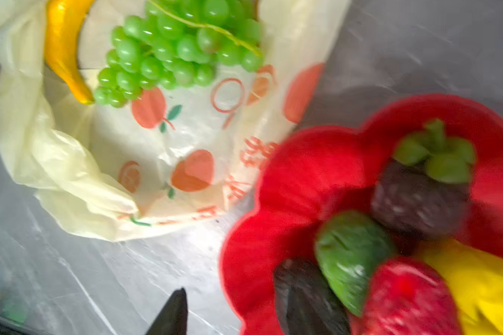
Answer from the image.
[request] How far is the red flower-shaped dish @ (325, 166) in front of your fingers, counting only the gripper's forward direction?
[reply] 11.3 centimetres
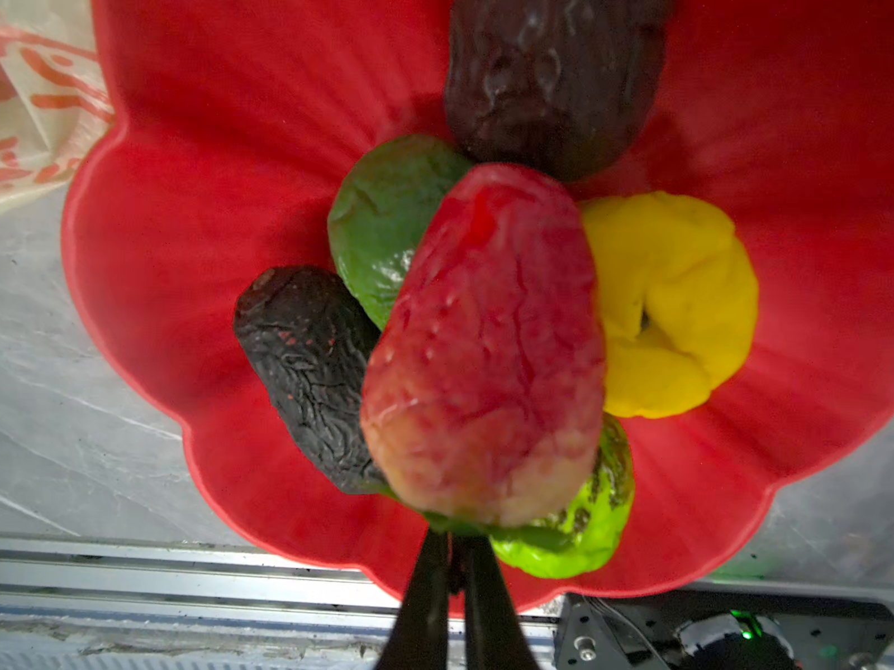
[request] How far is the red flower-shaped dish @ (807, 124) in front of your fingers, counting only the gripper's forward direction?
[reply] 5.9 centimetres
